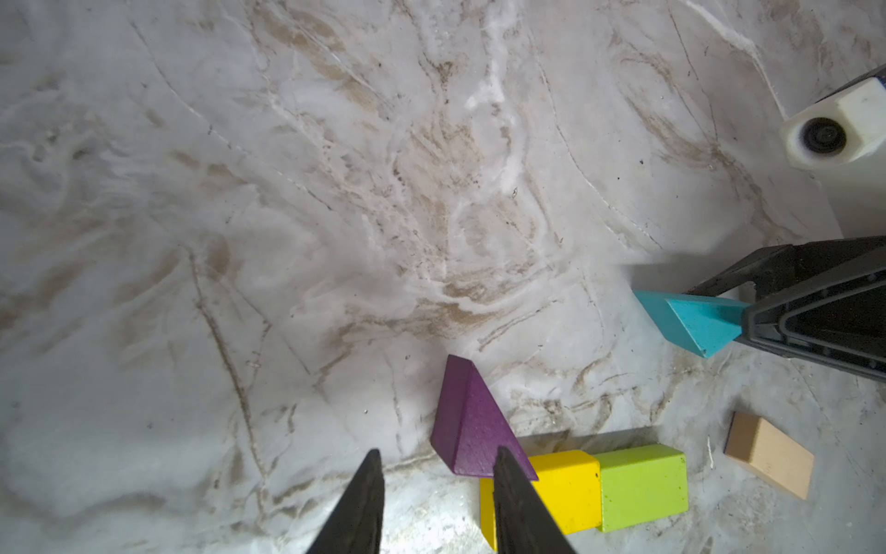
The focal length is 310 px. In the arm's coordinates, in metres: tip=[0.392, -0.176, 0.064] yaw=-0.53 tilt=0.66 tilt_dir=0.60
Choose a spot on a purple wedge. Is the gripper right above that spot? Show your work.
Purple wedge: pixel (471, 421)
Spot straight below the gripper: (404, 416)
Gap right in the image ≈ 0.021 m
Gap up in the image ≈ 0.004 m
Image right, in the arm's axes = (cos(yaw), sin(yaw)) = (cos(-0.53), sin(-0.53)) = (0.863, -0.506)
Image up, in the arm's axes = (-sin(yaw), cos(yaw)) = (0.506, 0.863)
Move = gap right · image right + gap up · image up = 0.021 · (0.863, -0.506) + 0.004 · (0.506, 0.863) = (0.020, -0.007) m
Target = tip + move = (0.392, -0.176) + (0.020, -0.007) = (0.412, -0.183) m
Distance to move = √(0.020² + (-0.007)²) = 0.021 m
Lined up (within 0.02 m)? 0.021 ≥ 0.02, so no
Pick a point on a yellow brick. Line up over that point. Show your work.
Yellow brick: pixel (568, 490)
Spot straight below the gripper: (404, 416)
Gap right in the image ≈ 0.077 m
Gap up in the image ≈ -0.035 m
Image right, in the arm's axes = (cos(yaw), sin(yaw)) = (cos(-0.53), sin(-0.53)) = (0.863, -0.506)
Image up, in the arm's axes = (-sin(yaw), cos(yaw)) = (0.506, 0.863)
Move = gap right · image right + gap up · image up = 0.077 · (0.863, -0.506) + (-0.035) · (0.506, 0.863) = (0.049, -0.069) m
Target = tip + move = (0.392, -0.176) + (0.049, -0.069) = (0.441, -0.245) m
Distance to move = √(0.049² + (-0.069)²) = 0.085 m
Lined up before the move (within 0.02 m)? 0.085 ≥ 0.02, so no
